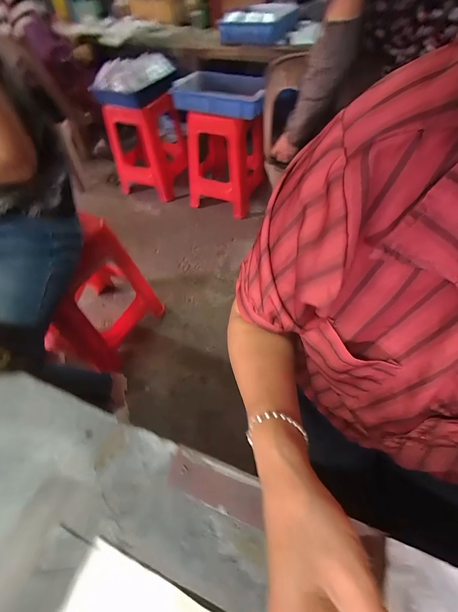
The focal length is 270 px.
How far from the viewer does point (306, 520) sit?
0.523 feet

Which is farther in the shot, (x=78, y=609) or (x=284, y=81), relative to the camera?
(x=284, y=81)

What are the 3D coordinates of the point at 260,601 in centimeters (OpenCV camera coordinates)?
(2.5, 23.8, 21.6)

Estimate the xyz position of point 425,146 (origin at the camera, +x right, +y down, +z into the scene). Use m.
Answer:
(0.100, -0.081, 0.136)

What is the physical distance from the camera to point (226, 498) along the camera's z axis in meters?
0.255

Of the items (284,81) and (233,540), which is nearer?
(233,540)

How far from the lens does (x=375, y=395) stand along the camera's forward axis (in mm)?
274

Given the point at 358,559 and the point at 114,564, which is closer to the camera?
the point at 358,559

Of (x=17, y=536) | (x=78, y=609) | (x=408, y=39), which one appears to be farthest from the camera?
(x=408, y=39)

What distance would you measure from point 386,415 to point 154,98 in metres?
1.705

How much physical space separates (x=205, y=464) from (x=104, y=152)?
217.3 cm

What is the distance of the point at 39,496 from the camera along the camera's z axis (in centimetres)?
26.8

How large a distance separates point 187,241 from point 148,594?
1.559 m

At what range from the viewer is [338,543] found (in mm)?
151

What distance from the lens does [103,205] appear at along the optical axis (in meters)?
1.829

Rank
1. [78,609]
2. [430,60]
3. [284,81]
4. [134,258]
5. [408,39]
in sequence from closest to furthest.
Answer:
[430,60]
[78,609]
[408,39]
[284,81]
[134,258]

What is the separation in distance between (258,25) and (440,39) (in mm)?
1184

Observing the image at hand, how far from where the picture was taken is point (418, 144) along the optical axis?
0.443ft

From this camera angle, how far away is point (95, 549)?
0.238 meters

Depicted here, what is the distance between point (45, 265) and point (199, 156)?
1.168m

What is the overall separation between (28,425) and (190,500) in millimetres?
205

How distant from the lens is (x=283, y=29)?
4.632ft

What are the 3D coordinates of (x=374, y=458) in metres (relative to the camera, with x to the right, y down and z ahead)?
(0.192, 0.201, 0.352)
